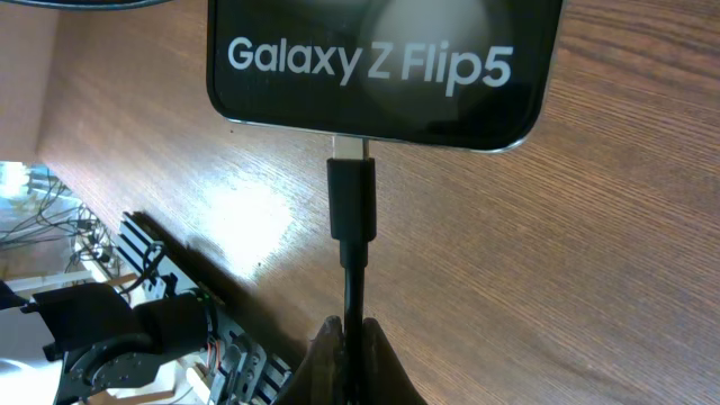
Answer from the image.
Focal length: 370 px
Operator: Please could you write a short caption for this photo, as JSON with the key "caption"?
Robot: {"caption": "A black cable meets the edge of a dark device above a brown surface"}
Operator: Checking: how far is point (505, 178) from point (155, 63) in centimeters? Just the number.
Robot: 46.4
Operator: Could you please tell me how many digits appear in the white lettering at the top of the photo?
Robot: There is one digit in the white lettering.
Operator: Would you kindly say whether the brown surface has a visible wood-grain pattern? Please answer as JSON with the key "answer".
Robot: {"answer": "yes"}
Operator: point (96, 43) further than 100 centimetres from cam
(Y/N)
Robot: N
Operator: Which sits in front relative to the camera, point (424, 330) or the connector at pixel (351, 201)?
Robot: connector at pixel (351, 201)
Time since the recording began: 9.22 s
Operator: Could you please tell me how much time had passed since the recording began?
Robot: 9.22 s had passed since the recording began.
Operator: Work out how far the connector at pixel (351, 201) is from point (506, 230). (in centimeters) Just the number.
Robot: 21.0
